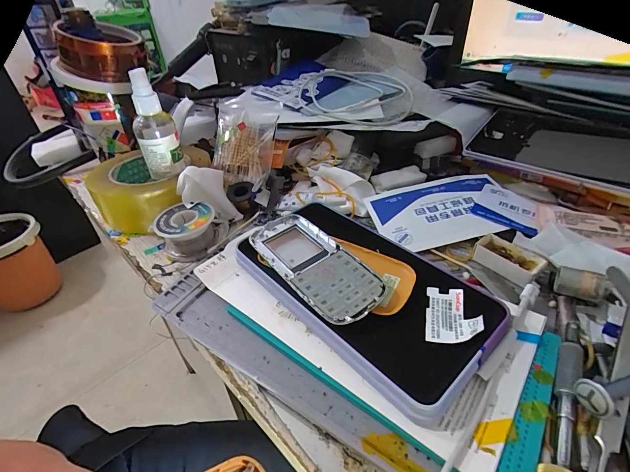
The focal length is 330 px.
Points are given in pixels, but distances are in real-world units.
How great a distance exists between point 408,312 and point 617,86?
345 mm

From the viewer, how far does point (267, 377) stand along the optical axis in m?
0.20

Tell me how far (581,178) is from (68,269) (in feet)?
5.41

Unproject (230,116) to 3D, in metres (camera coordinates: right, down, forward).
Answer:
(-0.093, -0.132, 0.361)

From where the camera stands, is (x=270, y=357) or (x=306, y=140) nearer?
(x=270, y=357)

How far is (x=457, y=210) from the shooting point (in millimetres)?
310

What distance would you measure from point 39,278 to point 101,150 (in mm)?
1148

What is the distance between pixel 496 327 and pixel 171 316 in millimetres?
220

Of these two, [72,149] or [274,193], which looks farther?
[72,149]

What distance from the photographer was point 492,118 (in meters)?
0.41

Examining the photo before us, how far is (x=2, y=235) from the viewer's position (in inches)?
49.67

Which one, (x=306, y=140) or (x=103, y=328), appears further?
(x=103, y=328)

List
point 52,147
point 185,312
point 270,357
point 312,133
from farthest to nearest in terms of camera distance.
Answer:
point 52,147, point 312,133, point 185,312, point 270,357

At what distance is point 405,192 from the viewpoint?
33.2 centimetres

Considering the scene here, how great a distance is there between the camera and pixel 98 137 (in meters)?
0.40

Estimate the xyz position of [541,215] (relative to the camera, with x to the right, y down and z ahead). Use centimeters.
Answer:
(20.4, -1.8, 29.5)

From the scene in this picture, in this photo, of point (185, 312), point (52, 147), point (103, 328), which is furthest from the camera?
point (103, 328)

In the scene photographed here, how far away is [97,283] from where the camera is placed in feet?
4.47

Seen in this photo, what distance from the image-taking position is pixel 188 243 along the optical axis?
29.7cm

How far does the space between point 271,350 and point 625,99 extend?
0.43 meters

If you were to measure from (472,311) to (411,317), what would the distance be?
0.129 feet

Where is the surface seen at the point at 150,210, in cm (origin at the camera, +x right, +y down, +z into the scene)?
(-16.2, -2.5, 32.3)

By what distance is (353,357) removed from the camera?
0.620ft
